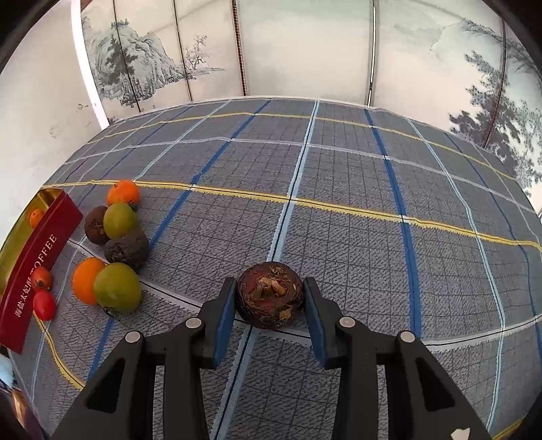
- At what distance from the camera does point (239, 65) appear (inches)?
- I'd estimate 25 in.
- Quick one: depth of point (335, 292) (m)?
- 0.12 m or so.
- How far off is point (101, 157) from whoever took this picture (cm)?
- 33 cm from the camera.
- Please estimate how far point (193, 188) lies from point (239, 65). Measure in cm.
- roughly 76 cm
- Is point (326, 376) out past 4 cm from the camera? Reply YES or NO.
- YES
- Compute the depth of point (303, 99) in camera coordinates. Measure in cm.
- Depth: 39 cm.
